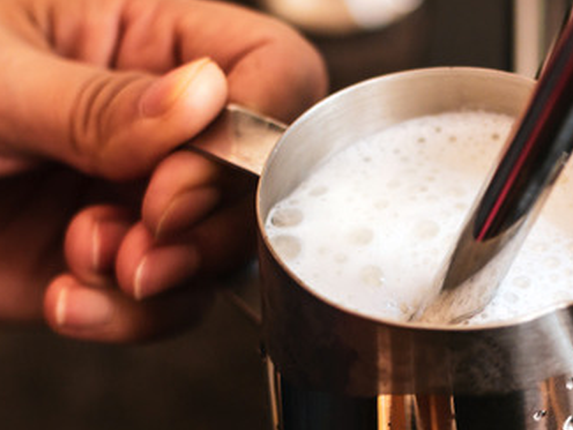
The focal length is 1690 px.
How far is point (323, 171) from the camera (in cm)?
42.3
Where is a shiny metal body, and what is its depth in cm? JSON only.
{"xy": [459, 402], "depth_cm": 36.2}
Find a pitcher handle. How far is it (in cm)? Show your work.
Position in the image: (238, 140)
Edges: (186, 145), (284, 133)
Apparent size = sqrt((284 - 186)**2 + (145 - 133)**2) = 99 px
True size ~ 2.5 cm
Depth = focal length * true size / apparent size = 1690 * 2.5 / 99 = 42.7 cm
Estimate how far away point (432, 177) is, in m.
0.424
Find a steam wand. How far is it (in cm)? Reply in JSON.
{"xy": [540, 145], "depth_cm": 34.9}
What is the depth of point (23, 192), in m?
0.623
